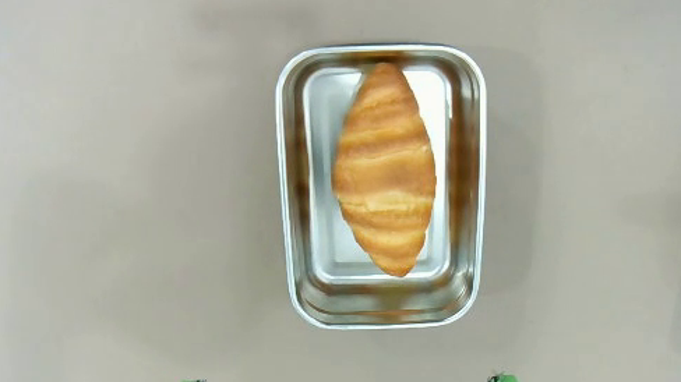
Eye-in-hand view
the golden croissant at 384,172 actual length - 12.4 centimeters
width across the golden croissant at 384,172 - 6.4 centimeters
